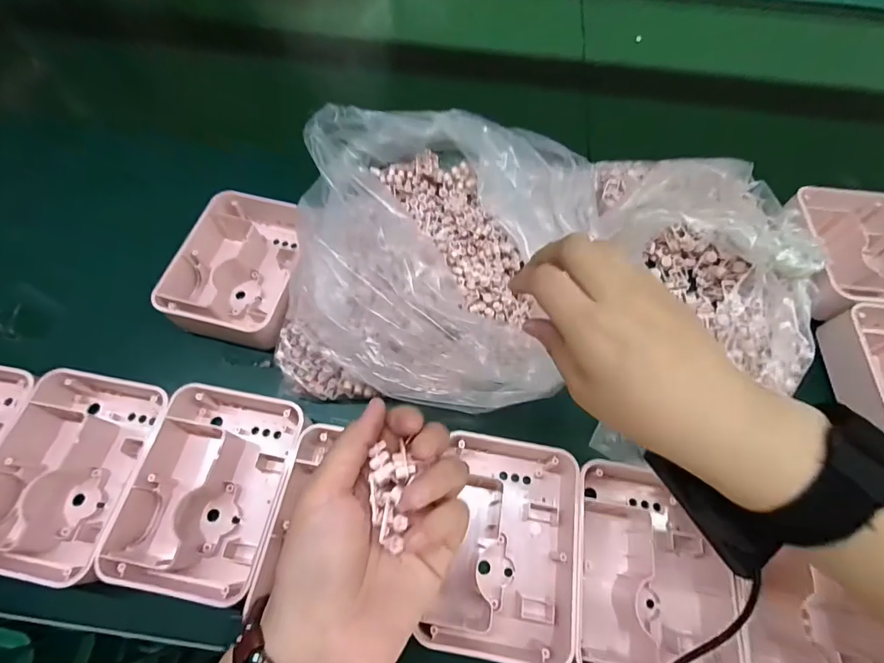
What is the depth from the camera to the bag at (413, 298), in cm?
34.0
